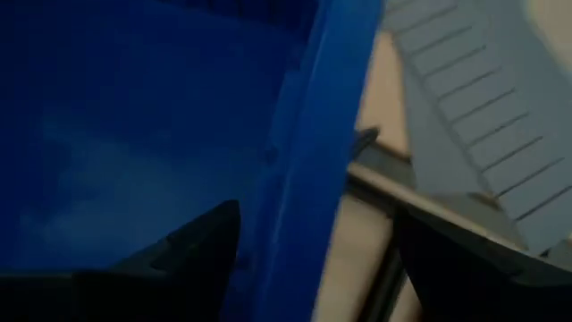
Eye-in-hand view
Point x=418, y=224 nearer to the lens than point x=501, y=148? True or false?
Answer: true
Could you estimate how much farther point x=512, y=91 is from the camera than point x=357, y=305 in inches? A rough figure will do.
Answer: 2 inches
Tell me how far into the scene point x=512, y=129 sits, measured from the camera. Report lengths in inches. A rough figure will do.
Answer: 13 inches
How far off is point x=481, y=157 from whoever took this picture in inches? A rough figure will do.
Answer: 13 inches
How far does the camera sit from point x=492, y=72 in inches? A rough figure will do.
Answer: 14 inches
